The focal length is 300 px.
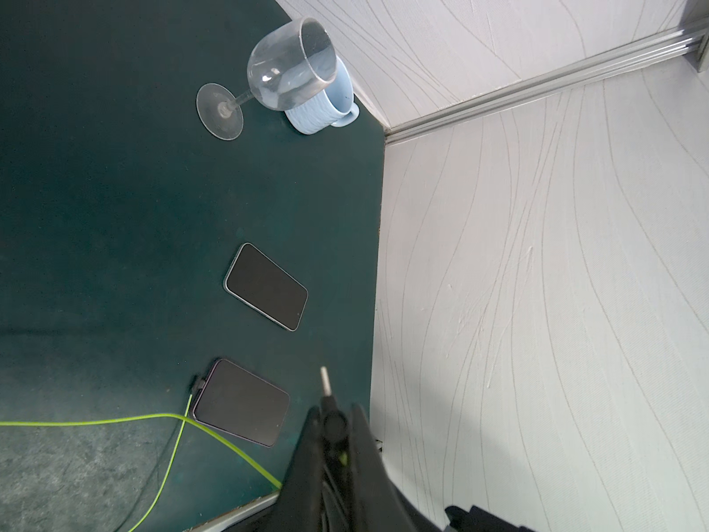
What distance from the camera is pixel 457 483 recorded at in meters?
0.602

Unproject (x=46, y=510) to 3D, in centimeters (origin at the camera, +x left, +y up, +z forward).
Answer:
(26.2, -19.5, 23.9)

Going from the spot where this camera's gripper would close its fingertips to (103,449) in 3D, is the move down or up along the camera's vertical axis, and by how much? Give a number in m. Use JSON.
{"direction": "down", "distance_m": 0.117}

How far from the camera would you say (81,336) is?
0.261 m

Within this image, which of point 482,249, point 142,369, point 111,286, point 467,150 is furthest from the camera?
point 467,150

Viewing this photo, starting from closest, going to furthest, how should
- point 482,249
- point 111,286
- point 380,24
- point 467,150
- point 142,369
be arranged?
point 111,286
point 142,369
point 380,24
point 482,249
point 467,150

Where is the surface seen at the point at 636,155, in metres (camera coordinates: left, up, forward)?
(-0.492, 0.182, 0.556)

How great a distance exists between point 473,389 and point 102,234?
0.642 m

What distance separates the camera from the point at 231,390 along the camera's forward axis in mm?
387

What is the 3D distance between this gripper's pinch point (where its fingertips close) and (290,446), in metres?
0.446

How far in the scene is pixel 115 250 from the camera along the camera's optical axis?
285mm

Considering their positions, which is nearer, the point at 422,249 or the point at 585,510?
the point at 585,510

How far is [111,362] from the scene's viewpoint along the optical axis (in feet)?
0.919

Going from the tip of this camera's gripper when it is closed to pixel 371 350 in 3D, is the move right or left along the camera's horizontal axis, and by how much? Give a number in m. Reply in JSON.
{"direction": "right", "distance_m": 0.042}

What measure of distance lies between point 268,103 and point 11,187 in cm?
23.6

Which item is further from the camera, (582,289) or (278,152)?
(582,289)

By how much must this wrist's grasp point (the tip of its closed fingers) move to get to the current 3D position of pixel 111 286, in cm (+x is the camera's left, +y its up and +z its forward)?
(23.7, 2.9, 18.5)

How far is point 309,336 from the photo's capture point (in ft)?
1.699

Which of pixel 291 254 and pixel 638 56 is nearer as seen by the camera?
pixel 291 254

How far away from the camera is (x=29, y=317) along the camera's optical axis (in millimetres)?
233

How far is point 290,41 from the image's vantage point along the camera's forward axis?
0.270m

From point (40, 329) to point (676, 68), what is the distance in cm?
96.7

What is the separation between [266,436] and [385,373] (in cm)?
34.8

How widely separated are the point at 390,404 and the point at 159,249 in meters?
0.573

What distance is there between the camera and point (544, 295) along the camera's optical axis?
1.908ft

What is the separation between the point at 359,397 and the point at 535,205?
1.680ft

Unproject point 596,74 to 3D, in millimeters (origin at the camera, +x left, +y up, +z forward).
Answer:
(-471, 352, 610)
